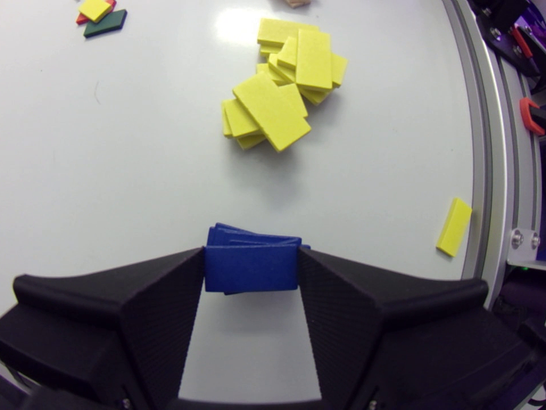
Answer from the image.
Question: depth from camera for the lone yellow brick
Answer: Roughly 16.3 cm.

